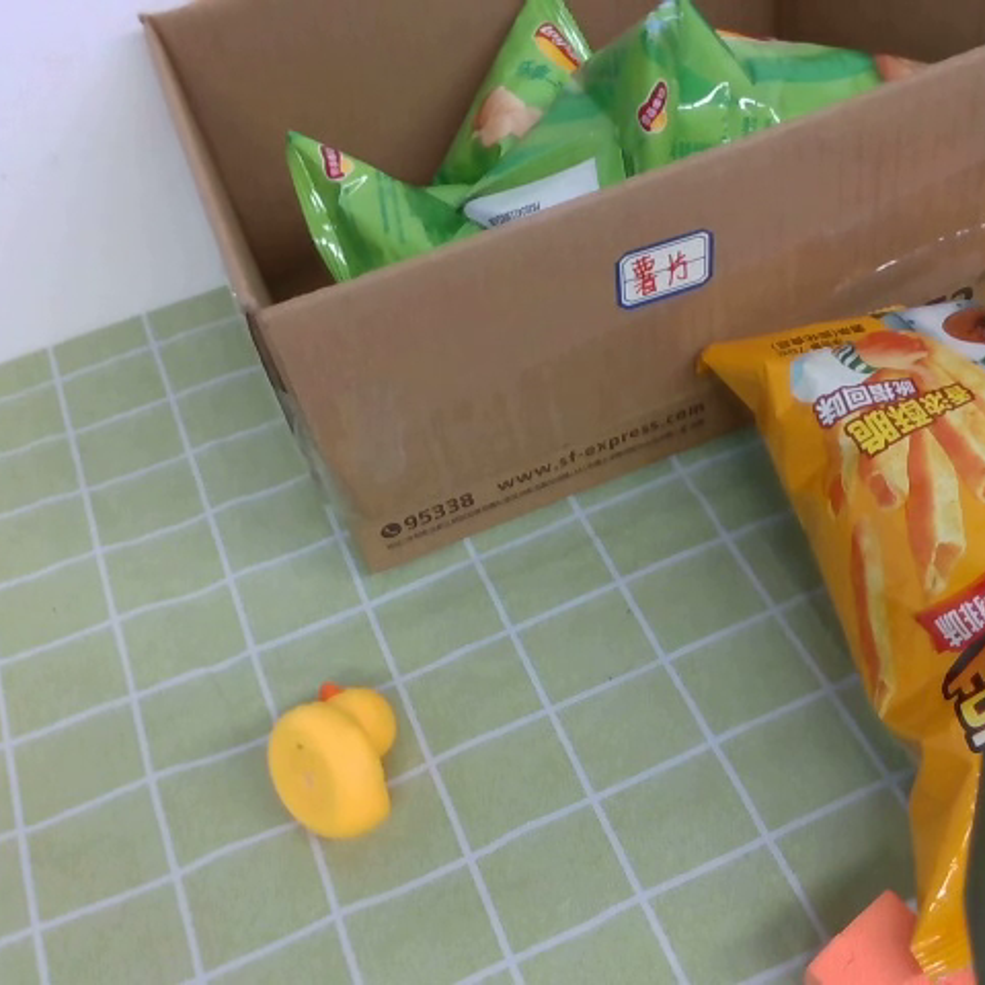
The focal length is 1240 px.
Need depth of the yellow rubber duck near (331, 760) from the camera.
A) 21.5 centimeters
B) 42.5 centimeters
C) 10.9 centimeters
B) 42.5 centimeters
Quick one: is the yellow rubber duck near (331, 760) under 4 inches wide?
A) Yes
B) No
A) Yes
